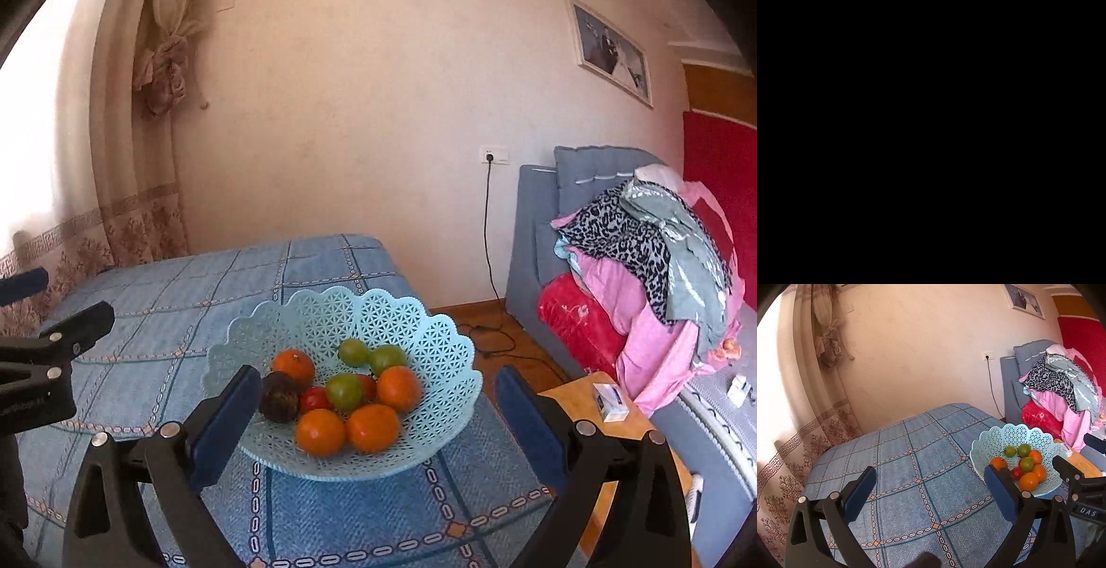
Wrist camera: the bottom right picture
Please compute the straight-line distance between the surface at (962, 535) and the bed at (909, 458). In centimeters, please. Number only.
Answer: 26.6
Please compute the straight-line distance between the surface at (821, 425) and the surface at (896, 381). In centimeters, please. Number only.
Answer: 77.1
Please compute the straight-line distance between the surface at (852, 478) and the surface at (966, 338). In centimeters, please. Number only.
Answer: 148.2
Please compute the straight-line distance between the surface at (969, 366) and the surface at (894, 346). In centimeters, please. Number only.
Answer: 78.5
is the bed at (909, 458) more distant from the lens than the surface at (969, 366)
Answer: nope
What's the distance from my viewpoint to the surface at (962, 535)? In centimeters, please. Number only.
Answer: 16.7
